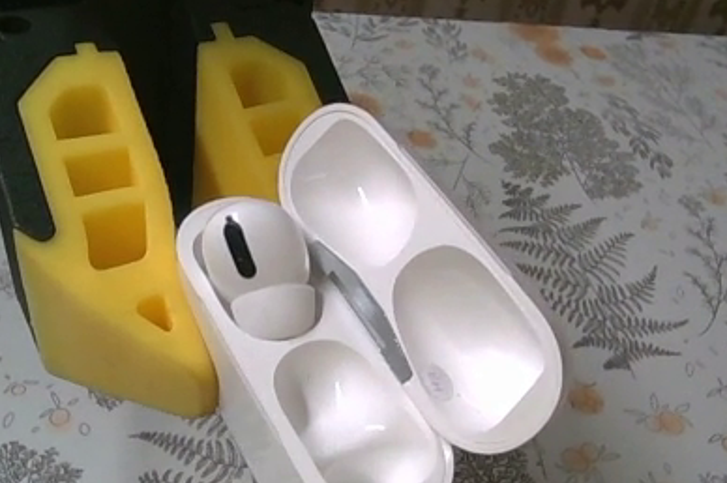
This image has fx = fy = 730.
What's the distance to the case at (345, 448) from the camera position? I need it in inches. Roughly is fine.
4 in
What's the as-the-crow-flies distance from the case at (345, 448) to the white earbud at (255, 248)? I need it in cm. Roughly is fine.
3 cm
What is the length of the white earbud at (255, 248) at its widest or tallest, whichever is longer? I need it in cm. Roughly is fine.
2 cm
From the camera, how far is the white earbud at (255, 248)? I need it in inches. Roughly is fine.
4 in
